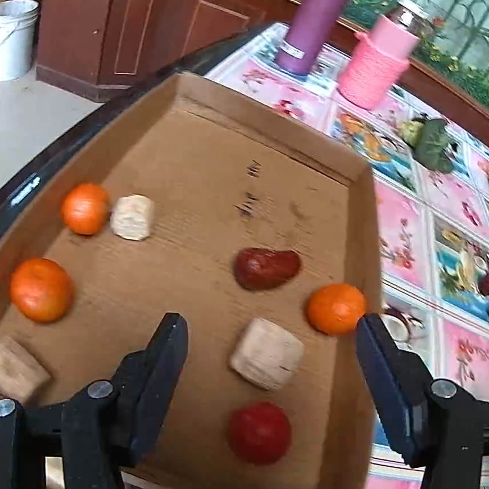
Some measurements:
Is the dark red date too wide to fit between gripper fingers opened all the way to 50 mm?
no
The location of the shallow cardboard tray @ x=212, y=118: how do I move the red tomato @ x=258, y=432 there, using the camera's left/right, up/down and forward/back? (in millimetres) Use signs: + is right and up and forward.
[-52, +200, +182]
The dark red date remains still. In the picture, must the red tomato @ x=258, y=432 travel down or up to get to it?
up
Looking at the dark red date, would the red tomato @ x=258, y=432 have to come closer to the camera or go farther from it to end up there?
farther
